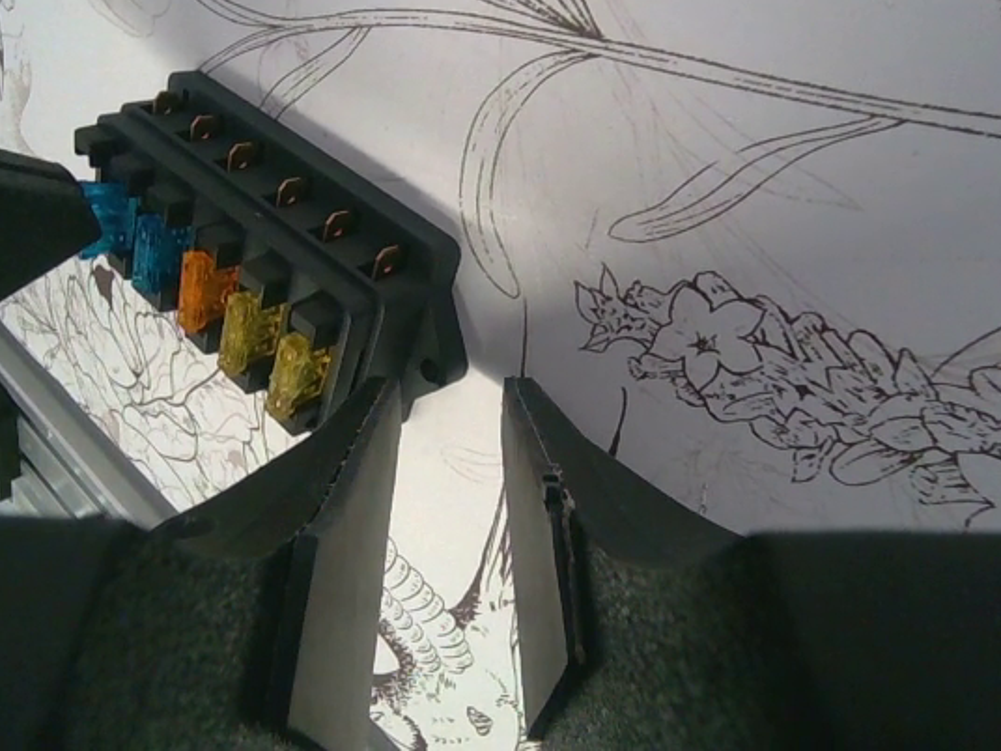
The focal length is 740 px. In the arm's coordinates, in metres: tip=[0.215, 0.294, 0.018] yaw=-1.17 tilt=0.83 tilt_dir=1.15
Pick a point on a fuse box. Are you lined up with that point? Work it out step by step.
Fuse box: at (279, 275)
Going straight down, the gripper lands at: (465, 378)
Error right in the picture ≈ -0.028 m
Error up in the picture ≈ 0.024 m
Picture right, in the arm's axes = (cos(yaw), sin(yaw)) = (cos(-1.17), sin(-1.17)) = (0.390, -0.921)
Picture up, in the arm's axes = (-sin(yaw), cos(yaw)) = (0.921, 0.390)
Move = error right · picture right + error up · picture up = -0.028 · (0.390, -0.921) + 0.024 · (0.921, 0.390) = (0.011, 0.035) m
Goal = tip + move = (0.215, 0.294) + (0.011, 0.035) = (0.226, 0.329) m
Distance to move = √(0.011² + 0.035²) = 0.037 m
Lined up (within 0.02 m)? 0.037 ≥ 0.02, so no
